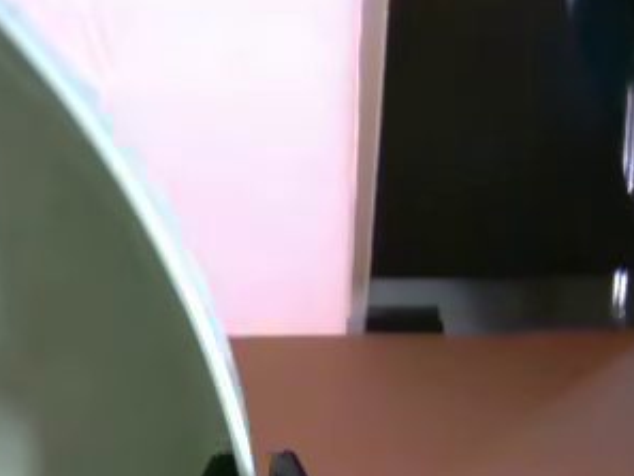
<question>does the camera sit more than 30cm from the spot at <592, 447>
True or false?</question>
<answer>True</answer>
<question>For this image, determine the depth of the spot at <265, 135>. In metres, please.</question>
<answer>0.609m</answer>
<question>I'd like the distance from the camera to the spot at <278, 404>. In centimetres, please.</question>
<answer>84.4cm</answer>
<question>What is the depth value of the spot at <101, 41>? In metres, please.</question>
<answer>0.514m</answer>
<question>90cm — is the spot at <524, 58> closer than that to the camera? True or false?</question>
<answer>True</answer>
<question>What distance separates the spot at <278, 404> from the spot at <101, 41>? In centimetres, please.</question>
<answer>49.6cm</answer>
